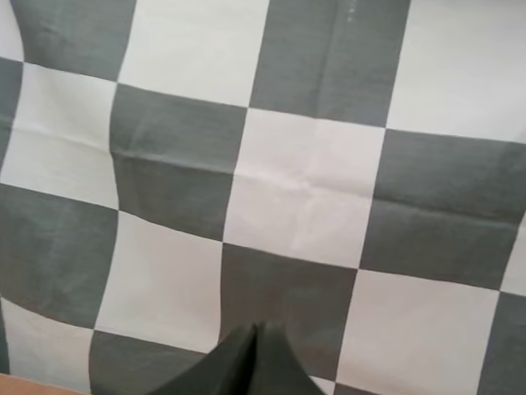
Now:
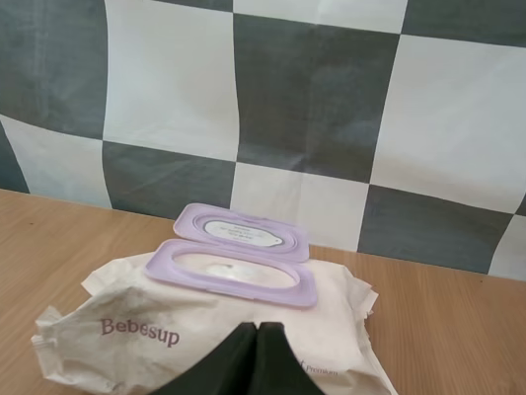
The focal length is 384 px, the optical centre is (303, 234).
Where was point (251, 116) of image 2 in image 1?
[231, 318]
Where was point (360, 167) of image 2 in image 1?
[327, 368]
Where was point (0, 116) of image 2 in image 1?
[2, 299]
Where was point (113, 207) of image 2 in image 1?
[92, 392]
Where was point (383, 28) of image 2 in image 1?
[344, 264]
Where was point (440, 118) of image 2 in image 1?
[395, 333]
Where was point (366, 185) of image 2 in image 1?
[333, 383]
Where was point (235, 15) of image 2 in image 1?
[224, 244]
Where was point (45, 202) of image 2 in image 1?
[25, 386]
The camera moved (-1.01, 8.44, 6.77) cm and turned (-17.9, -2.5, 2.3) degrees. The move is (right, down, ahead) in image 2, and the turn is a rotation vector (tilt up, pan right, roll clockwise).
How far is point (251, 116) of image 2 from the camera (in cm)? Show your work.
Match in image 1: (231, 318)
Lens distortion: small
Corrected for the turn = (231, 318) rotated by (17.9, 2.5, -2.3) degrees = (251, 199)
Shift in y = 199 − 116 = 83 px
Pixels from centre = 199 − 234 = -35 px
Depth = (focal length × move down − pixels from centre × move ahead) / shift = (384 × 8.44 − (-35) × 6.77) / 83 = (3240.96 − (-236.95)) / 83 = 3477.91 / 83 = 41.9 cm
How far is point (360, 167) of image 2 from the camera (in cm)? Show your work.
Match in image 1: (327, 368)
Lens distortion: small
Corrected for the turn = (327, 368) rotated by (17.9, 2.5, -2.3) degrees = (345, 242)
Shift in y = 242 − 167 = 75 px
Pixels from centre = 242 − 234 = 8 px
Depth = (focal length × move down − pixels from centre × move ahead) / shift = (384 × 8.44 − 8 × 6.77) / 75 = (3240.96 − 54.16) / 75 = 3186.8 / 75 = 42.5 cm
